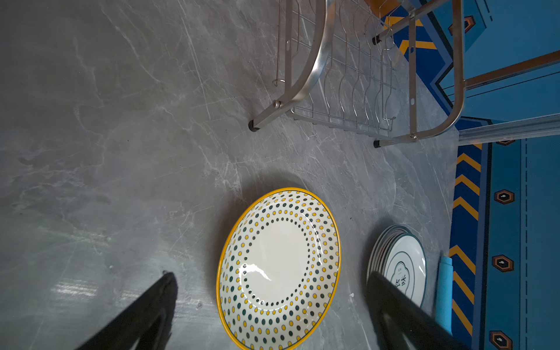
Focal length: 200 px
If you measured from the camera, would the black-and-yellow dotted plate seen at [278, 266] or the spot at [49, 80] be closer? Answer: the spot at [49, 80]
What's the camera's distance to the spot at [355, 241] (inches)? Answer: 15.7 in
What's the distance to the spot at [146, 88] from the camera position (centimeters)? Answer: 22.1 cm
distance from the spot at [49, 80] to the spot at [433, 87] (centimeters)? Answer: 87.1 cm
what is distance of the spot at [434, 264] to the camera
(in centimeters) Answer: 58.4 cm
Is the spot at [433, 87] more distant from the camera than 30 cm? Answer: yes
